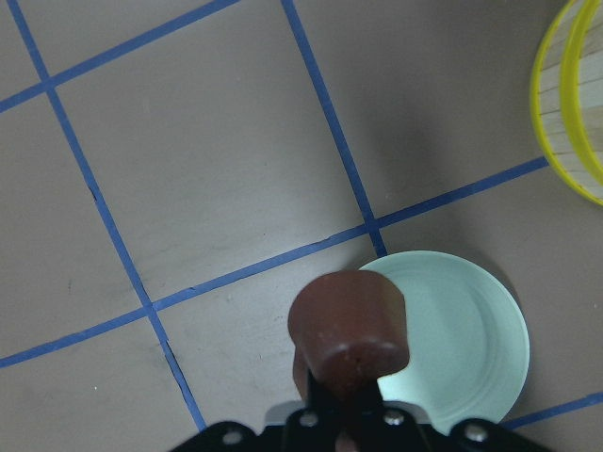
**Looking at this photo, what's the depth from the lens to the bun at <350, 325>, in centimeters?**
13.9 cm

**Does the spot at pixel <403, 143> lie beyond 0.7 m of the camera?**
no

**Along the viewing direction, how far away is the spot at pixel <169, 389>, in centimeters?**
45.9 cm

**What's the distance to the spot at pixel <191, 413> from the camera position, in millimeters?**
462 mm

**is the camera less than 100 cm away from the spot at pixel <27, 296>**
yes

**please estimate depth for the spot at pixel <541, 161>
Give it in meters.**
0.393 m

